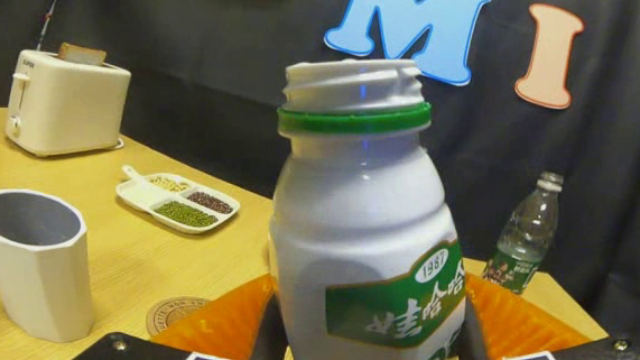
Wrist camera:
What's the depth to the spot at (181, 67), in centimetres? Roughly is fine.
Roughly 71 centimetres from the viewpoint.
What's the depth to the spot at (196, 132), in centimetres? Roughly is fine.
Roughly 74 centimetres from the viewpoint.
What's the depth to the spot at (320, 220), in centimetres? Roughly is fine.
Roughly 8 centimetres from the viewpoint.
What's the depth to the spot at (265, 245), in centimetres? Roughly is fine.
Roughly 44 centimetres from the viewpoint.
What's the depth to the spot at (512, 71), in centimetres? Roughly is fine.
Roughly 62 centimetres from the viewpoint.
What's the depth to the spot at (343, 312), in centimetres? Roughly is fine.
Roughly 9 centimetres from the viewpoint.
